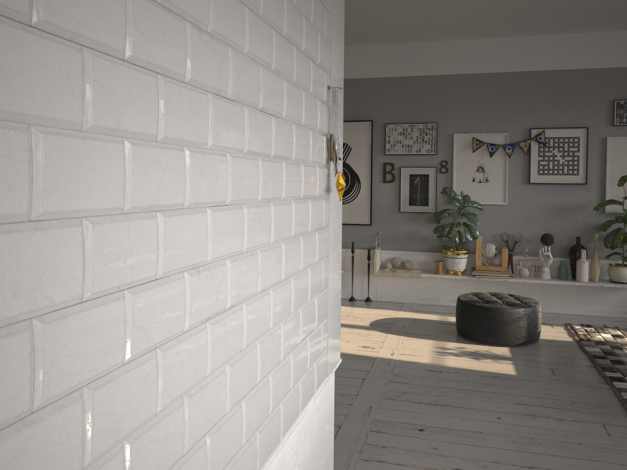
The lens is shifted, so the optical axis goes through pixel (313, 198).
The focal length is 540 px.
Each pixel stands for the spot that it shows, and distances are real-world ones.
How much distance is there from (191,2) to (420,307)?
5453mm

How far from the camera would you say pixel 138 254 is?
88 cm

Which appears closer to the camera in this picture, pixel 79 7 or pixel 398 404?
pixel 79 7

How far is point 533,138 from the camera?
587 cm

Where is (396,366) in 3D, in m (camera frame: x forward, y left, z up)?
(4.07, -0.62, -1.27)

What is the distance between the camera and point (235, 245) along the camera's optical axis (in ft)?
4.12

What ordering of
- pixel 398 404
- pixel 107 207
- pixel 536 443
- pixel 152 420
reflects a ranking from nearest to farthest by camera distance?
pixel 107 207
pixel 152 420
pixel 536 443
pixel 398 404

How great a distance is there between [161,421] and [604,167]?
587cm

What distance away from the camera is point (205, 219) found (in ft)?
3.64

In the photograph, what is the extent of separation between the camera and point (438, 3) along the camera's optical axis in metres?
4.86

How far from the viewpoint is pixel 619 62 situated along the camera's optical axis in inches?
223

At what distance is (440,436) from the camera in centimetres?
295

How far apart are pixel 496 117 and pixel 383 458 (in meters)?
4.30

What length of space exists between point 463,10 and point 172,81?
15.3 ft

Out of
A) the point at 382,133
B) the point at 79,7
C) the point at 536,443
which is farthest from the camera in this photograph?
the point at 382,133

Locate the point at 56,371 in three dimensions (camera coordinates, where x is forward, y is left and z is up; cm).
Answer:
(71, 33, -23)

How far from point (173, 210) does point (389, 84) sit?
5.60m

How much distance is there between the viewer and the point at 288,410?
166 cm

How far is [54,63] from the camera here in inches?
27.3

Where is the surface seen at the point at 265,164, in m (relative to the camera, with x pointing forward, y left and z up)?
(1.44, 0.13, 0.09)

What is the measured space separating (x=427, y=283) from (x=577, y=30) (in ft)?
10.3

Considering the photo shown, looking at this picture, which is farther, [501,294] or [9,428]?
[501,294]
